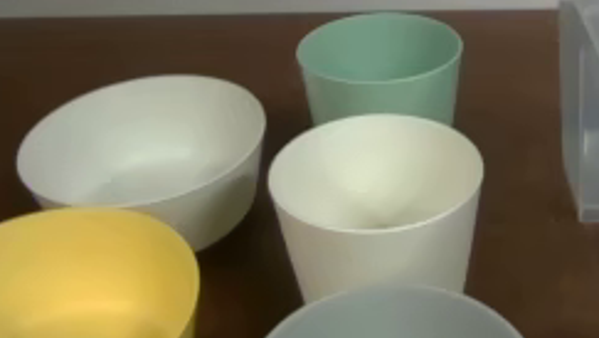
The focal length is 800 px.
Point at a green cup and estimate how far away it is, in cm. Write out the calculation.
Location: (378, 60)
Edge pixels: (301, 69), (457, 69)
Apparent size = 457 − 301 = 156 px
True size ≈ 7.6 cm
Distance = focal length × true size ÷ apparent size = 800 × 7.6 ÷ 156 = 39.0 cm
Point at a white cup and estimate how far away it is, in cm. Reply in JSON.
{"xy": [373, 178], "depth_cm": 33.1}
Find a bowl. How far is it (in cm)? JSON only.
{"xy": [55, 297], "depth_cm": 34.2}
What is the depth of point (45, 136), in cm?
40.6
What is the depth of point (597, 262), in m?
0.37
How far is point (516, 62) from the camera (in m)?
0.55
